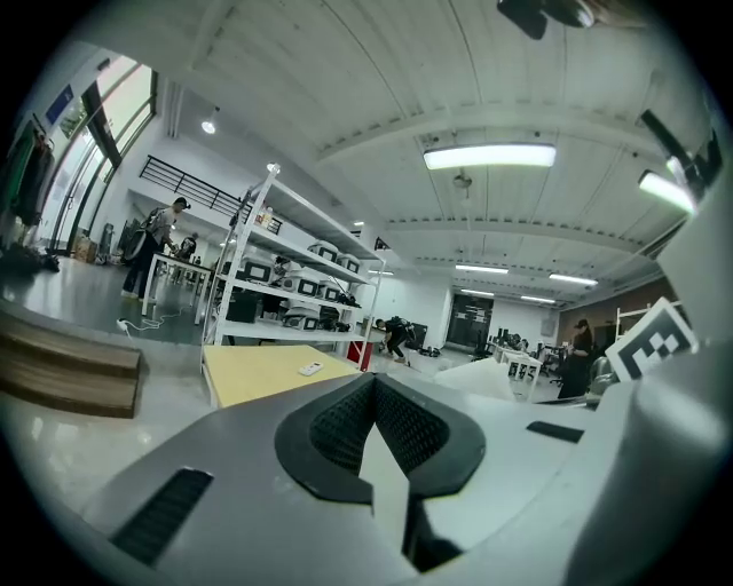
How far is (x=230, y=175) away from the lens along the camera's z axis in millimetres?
4438

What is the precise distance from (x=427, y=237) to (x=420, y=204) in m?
1.16

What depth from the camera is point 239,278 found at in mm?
1161

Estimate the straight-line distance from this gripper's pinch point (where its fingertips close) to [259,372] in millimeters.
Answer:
646

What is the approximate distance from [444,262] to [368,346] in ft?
10.85

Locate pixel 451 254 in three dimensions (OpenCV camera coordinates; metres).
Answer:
(2.078, -0.911, 4.102)

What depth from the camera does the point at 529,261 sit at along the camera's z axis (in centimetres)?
309.9

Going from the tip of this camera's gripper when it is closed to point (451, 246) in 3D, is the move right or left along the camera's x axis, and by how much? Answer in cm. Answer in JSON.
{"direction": "right", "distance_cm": 188.5}

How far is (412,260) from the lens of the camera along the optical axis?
4867mm

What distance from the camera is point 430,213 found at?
2770mm

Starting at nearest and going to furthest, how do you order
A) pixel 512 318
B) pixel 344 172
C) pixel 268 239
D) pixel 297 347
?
pixel 297 347 → pixel 268 239 → pixel 344 172 → pixel 512 318

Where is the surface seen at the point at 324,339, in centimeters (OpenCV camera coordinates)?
(-50.7, 55.0, 185.8)

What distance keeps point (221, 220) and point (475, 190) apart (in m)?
7.45

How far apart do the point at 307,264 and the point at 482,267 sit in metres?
3.49

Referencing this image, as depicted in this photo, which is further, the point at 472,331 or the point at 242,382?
the point at 472,331

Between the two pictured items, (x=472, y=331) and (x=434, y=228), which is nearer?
(x=434, y=228)

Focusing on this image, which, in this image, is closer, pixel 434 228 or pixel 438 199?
pixel 438 199

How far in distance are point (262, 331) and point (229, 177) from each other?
6734mm

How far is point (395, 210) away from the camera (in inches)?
116.26

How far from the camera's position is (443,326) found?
17.309 ft

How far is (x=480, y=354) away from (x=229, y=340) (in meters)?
6.38

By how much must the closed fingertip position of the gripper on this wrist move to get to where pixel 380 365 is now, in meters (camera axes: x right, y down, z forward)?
(0.201, 1.406, 3.063)

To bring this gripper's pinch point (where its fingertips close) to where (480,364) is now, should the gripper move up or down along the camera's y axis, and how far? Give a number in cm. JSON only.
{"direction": "down", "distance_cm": 3.2}

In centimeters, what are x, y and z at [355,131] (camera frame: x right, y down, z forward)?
(-15.9, -177.2, 150.7)

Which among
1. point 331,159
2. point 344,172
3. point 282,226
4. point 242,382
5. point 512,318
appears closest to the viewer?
point 242,382

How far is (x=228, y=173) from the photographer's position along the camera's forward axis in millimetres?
4331

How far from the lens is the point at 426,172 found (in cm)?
189.7
